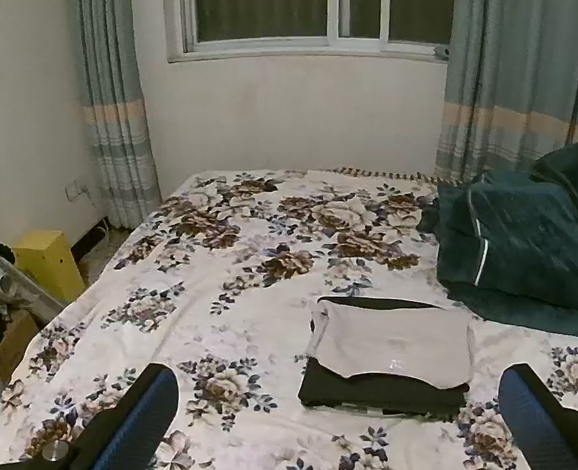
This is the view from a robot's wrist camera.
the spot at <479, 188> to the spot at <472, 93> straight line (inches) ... 24.9
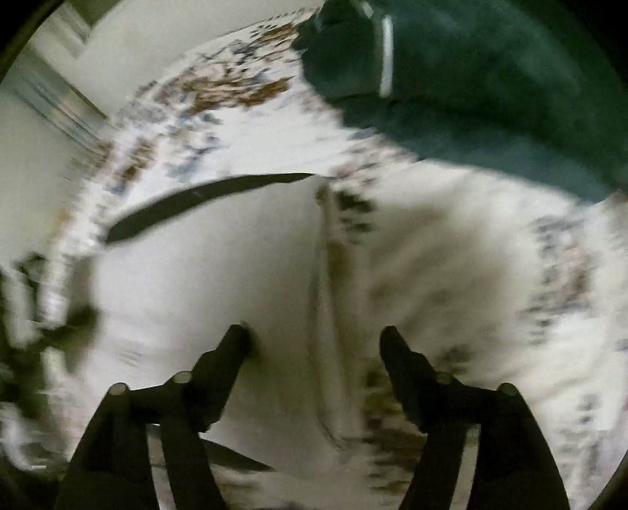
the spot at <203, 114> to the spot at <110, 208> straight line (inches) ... 9.6
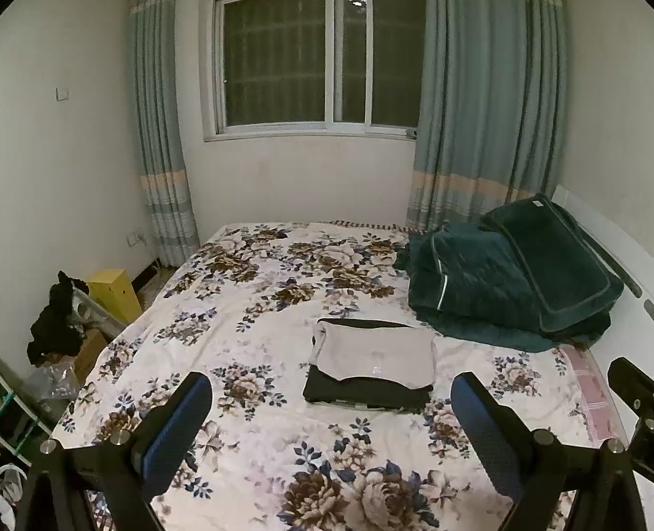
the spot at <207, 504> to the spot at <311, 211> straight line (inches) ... 66.4
